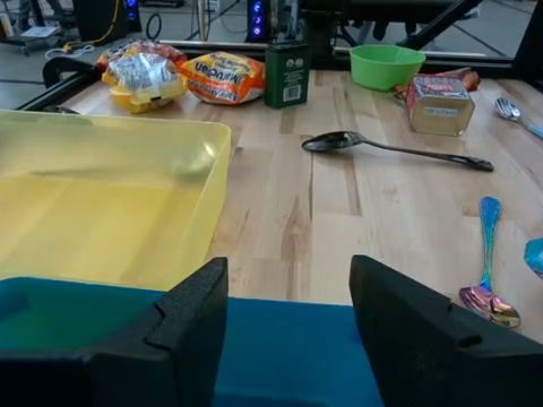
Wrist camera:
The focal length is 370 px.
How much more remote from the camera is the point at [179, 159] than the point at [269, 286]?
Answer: 3.3 in
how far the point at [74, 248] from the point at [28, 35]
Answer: 206.9 in
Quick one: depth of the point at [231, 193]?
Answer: 13.8 in
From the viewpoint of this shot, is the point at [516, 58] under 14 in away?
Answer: Nope
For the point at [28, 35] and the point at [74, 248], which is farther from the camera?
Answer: The point at [28, 35]
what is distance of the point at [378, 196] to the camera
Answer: 14.0 in
